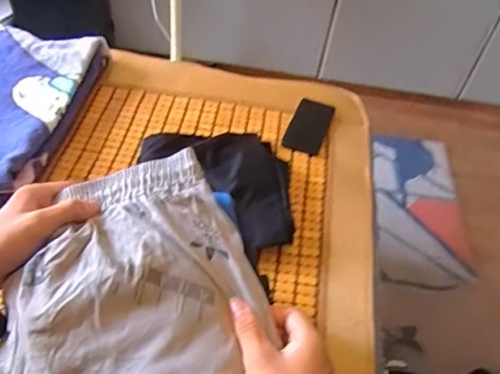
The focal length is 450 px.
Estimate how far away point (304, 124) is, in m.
0.914
